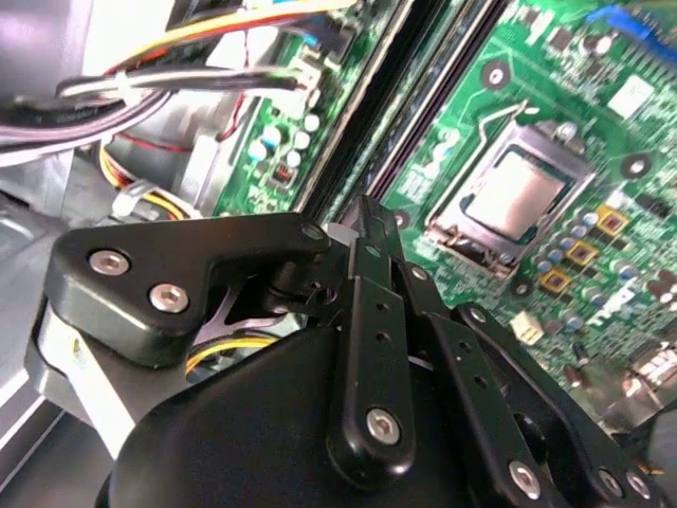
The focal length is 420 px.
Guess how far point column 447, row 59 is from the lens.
16.6 centimeters
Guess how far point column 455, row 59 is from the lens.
16.6 centimeters
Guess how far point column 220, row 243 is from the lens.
9.5 centimeters
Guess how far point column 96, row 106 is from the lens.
13.6 centimeters
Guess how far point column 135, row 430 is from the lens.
5.8 centimeters
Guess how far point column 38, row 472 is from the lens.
18.0 centimeters
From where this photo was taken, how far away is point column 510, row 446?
7.3 centimeters
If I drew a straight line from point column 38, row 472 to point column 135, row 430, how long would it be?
17.4 centimeters
